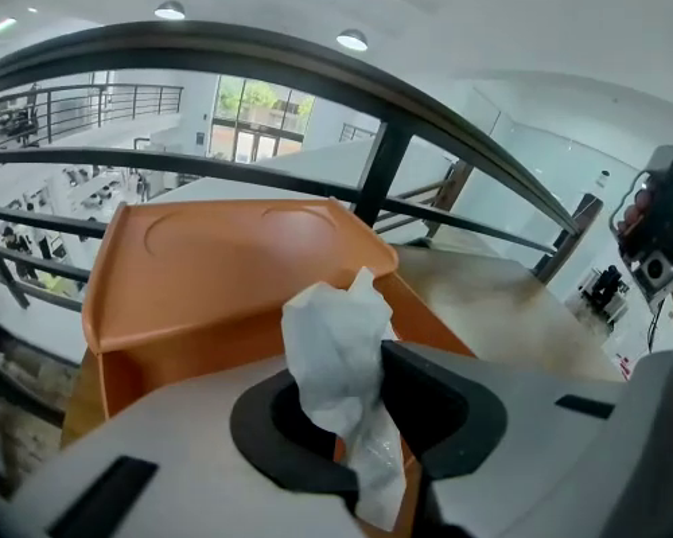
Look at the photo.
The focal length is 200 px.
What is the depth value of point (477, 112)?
Approximately 2.7 m.

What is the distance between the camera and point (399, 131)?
0.3 m from the camera.

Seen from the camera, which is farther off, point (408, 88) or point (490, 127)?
Point (490, 127), I'd say.

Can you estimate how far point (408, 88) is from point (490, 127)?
roughly 4.9 m

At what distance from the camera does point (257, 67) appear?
That's 0.2 m.

